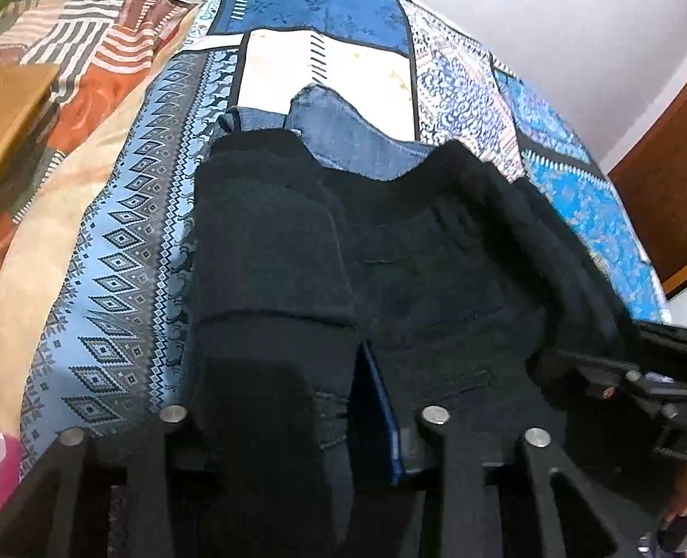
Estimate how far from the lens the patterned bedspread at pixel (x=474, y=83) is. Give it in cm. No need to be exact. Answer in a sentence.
The patterned bedspread at pixel (x=474, y=83) appears at a camera distance of 35 centimetres.
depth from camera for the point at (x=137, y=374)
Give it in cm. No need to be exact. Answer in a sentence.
The camera is separated from the point at (x=137, y=374) by 13 centimetres.
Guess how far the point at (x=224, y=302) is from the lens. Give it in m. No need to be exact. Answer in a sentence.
The camera sees the point at (x=224, y=302) at a depth of 0.08 metres.
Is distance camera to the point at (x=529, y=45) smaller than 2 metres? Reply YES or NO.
YES.
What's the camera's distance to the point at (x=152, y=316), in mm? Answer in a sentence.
The point at (x=152, y=316) lies at roughly 152 millimetres from the camera.
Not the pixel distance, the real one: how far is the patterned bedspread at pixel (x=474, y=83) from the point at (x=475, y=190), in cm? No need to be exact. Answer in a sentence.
The patterned bedspread at pixel (x=474, y=83) and the point at (x=475, y=190) sit about 28 centimetres from each other.
